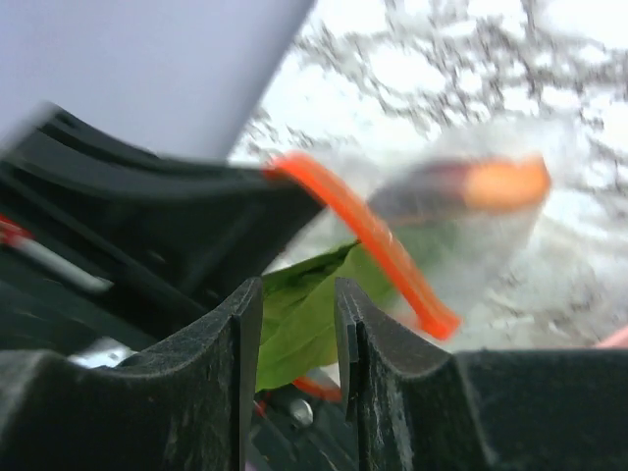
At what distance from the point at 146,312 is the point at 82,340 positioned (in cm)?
3.0

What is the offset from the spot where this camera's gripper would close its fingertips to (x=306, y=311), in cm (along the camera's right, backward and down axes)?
(0.2, -3.4, 1.7)

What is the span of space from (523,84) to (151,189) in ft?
1.274

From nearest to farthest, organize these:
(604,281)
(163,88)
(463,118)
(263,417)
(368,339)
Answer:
(368,339) < (604,281) < (463,118) < (263,417) < (163,88)

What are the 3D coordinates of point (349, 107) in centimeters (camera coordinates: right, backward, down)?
(4.4, -49.7, -16.7)

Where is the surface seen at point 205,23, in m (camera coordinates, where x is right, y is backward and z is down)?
(-0.149, -0.517, -0.289)

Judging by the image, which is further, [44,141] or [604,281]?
[604,281]

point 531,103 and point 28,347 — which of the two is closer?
point 28,347

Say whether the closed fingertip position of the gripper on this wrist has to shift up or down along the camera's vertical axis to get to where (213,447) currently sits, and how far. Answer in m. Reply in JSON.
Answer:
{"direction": "down", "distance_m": 0.022}

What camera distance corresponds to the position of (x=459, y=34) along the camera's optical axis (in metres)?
0.434

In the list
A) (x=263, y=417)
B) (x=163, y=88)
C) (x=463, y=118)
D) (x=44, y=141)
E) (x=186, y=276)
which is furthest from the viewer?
(x=163, y=88)

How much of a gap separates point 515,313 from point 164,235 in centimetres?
31.6

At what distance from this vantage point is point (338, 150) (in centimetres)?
49.2

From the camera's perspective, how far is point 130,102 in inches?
19.87

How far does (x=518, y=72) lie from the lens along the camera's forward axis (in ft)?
1.279

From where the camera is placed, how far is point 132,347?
0.145 metres

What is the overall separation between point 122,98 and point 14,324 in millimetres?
438

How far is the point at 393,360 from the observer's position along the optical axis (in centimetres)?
7.1

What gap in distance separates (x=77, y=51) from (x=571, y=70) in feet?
1.727

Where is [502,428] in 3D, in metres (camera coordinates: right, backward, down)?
(0.015, -0.030, 0.015)

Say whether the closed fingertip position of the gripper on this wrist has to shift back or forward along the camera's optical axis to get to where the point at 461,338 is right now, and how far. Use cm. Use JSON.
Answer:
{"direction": "forward", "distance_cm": 21.7}

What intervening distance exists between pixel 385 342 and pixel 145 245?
0.106 metres

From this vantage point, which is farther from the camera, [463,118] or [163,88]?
[163,88]

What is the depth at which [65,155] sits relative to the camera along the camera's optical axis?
0.128 m

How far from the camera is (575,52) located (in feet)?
1.197

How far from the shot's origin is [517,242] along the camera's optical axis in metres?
0.357

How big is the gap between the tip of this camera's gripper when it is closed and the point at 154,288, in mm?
54
